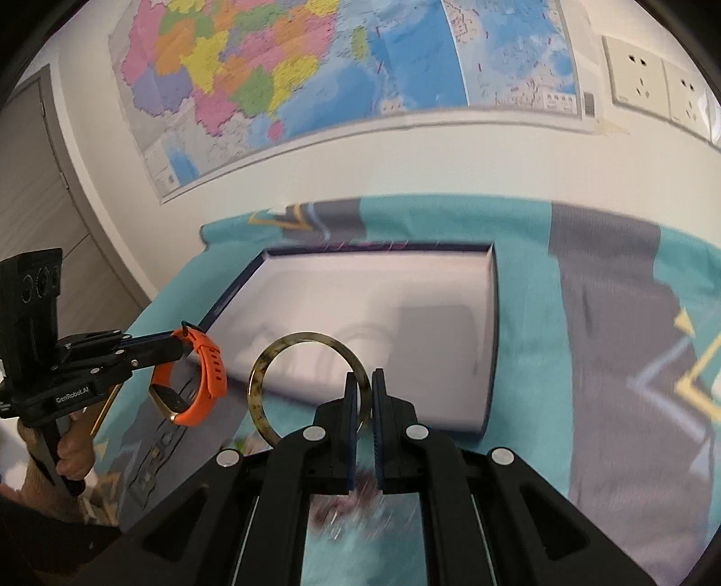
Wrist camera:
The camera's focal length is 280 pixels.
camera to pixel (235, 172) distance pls The z-distance from the camera to pixel (235, 172) is 0.431m.
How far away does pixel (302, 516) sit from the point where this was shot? In this image, the depth of pixel (302, 516) is roughly 0.052m.
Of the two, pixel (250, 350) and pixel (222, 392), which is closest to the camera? In the comparison between pixel (250, 350) and pixel (222, 392), the closer to the camera is pixel (222, 392).
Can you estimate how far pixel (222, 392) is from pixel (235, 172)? From pixel (235, 172) to pixel (222, 392) it is 0.448m.
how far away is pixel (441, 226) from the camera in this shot In this image, the depth of pixel (441, 226) is roughly 0.332m.
